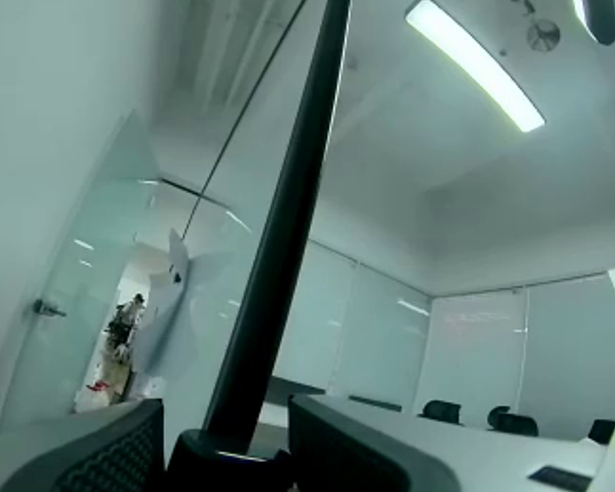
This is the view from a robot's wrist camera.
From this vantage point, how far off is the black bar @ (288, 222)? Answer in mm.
113 mm
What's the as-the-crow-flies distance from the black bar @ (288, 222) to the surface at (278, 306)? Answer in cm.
3.3 cm
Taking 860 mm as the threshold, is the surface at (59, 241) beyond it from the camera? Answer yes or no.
Yes
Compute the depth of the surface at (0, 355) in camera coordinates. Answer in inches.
30.8 in
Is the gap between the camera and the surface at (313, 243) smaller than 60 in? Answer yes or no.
No
